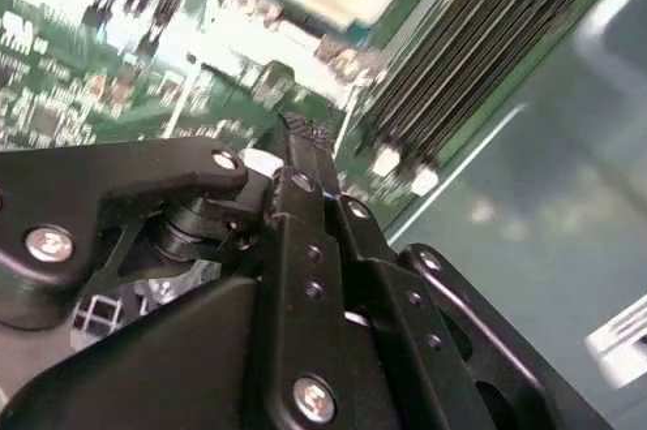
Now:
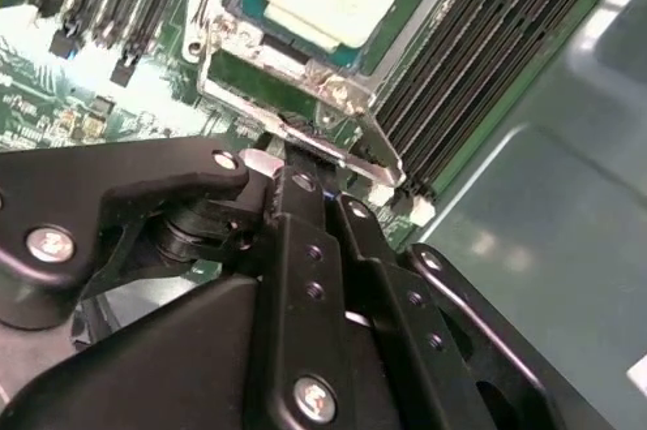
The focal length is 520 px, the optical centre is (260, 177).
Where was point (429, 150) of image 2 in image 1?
[435, 123]
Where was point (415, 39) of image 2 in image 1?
[427, 17]
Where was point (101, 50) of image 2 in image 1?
[129, 21]
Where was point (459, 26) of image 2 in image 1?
[471, 6]
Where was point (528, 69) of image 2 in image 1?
[536, 50]
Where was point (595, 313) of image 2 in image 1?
[569, 284]
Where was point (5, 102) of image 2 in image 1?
[41, 67]
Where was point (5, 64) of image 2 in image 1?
[41, 32]
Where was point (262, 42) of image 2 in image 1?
[279, 18]
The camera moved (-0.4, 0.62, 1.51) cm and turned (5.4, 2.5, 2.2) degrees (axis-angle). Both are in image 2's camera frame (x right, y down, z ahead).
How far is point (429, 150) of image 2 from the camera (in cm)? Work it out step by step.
In image 1: (435, 123)
Lens distortion: small
Without the rotation = (435, 123) rotated by (-5.4, -2.5, -2.2) degrees = (408, 166)
Parallax in x = 408 - 429 = -21 px
Pixels from centre = 408 - 260 = 148 px
Depth = (focal length · move right - pixels from centre · move ahead) / parallax = (520 · (-0.4) - 148 · 1.51) / (-21) = (-208 - 223.48) / (-21) = -431.48 / (-21) = 20.5 cm
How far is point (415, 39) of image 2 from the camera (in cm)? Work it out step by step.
In image 1: (427, 17)
Lens distortion: small
Without the rotation = (427, 17) rotated by (-5.4, -2.5, -2.2) degrees = (394, 65)
Parallax in y = 65 - 39 = 26 px
Pixels from centre = 65 - 177 = -112 px
Depth = (focal length · move down - pixels from centre · move ahead) / parallax = (520 · 0.62 - (-112) · 1.51) / 26 = (322.4 - (-169.12)) / 26 = 491.52 / 26 = 18.9 cm
